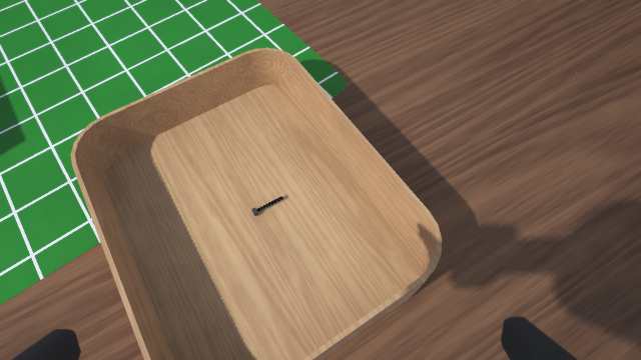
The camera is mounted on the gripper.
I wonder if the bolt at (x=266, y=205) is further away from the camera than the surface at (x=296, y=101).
no

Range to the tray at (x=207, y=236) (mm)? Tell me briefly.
The depth of the tray at (x=207, y=236) is 265 mm.

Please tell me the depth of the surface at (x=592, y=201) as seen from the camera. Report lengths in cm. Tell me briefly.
The surface at (x=592, y=201) lies at roughly 27.4 cm from the camera.

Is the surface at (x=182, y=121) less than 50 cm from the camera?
yes

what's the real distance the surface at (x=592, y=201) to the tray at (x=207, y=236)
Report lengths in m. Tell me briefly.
distance from the surface at (x=592, y=201) to the tray at (x=207, y=236) is roughly 0.275 m

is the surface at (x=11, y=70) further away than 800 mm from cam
no

